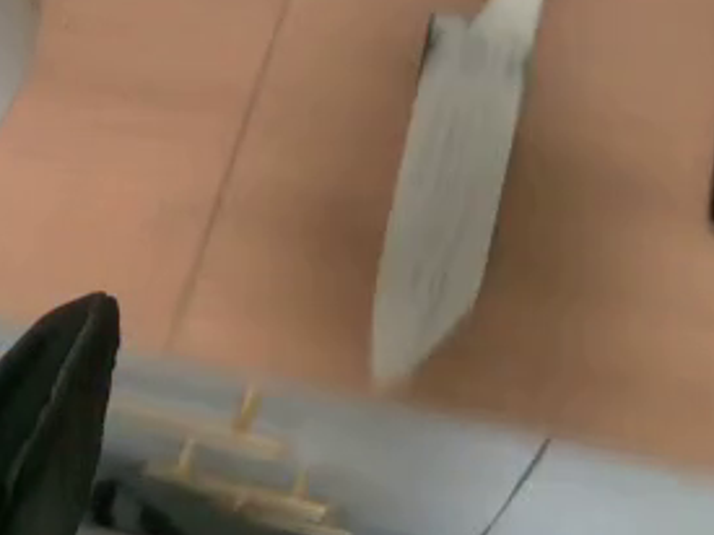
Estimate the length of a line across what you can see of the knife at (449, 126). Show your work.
True span ≈ 4.4 cm
Endpoints: (412, 117), (513, 142)
Apparent span = √((513 - 412)² + (142 - 117)²) = 104 px
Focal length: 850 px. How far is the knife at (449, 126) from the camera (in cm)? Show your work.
Depth = focal length × true span / apparent span = 850 × 4.4 / 104 = 36.0 cm
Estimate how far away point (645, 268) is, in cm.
34.7
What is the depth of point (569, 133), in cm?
36.7
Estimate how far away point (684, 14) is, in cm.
38.5
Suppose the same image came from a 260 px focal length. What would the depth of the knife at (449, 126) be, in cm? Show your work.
Depth = focal length × true span / apparent span = 260 × 4.4 / 104 = 11.0 cm
